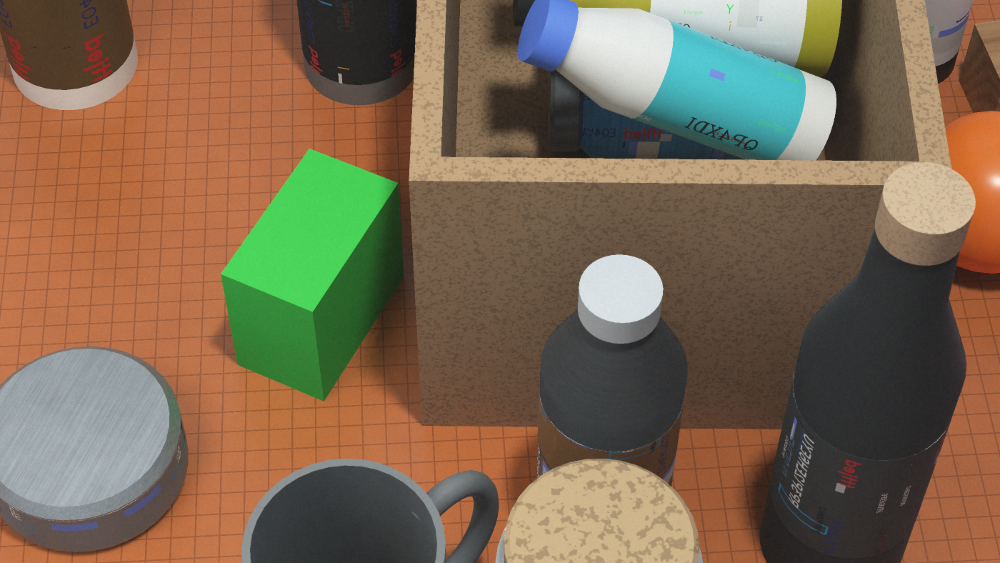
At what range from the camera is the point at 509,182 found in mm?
729

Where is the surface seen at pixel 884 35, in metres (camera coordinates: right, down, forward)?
(0.156, -0.100, 0.806)

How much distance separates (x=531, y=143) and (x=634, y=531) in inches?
11.69

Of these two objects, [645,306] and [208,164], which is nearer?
[645,306]

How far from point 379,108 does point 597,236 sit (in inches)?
9.76

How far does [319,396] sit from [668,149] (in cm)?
19.8

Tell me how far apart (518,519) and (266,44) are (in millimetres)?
375

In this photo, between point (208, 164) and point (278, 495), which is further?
point (208, 164)

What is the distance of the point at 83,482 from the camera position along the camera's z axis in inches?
31.85

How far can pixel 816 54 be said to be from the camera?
852 millimetres

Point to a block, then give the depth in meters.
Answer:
(314, 273), 0.830 meters

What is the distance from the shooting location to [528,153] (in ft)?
3.128

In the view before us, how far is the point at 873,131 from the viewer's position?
829 mm

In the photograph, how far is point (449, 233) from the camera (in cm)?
75.5

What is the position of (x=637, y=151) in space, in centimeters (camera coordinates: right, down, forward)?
(6.4, -6.0, 91.9)

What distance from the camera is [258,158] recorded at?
3.133 feet

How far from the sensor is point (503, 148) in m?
0.955

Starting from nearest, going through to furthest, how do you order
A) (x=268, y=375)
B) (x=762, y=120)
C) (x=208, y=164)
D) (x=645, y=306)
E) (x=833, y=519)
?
(x=645, y=306) → (x=833, y=519) → (x=762, y=120) → (x=268, y=375) → (x=208, y=164)
